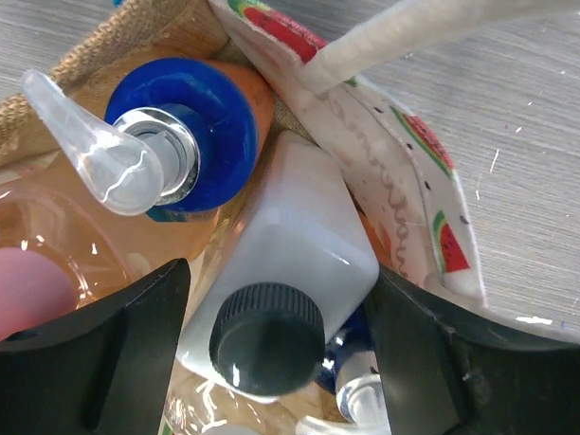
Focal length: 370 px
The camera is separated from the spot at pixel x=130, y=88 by 121 millimeters.
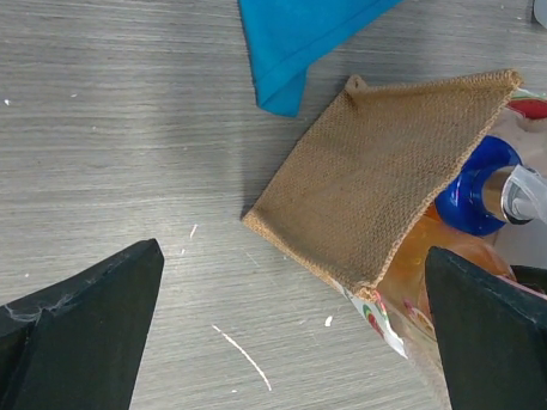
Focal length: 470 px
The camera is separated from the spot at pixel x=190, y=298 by 344 millimeters.
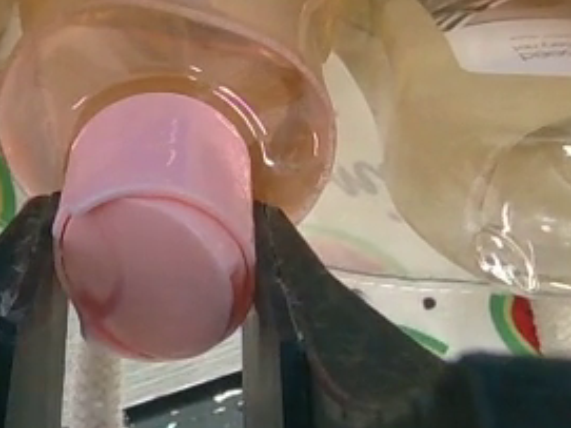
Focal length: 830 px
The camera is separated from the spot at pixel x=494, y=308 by 218 millimeters.
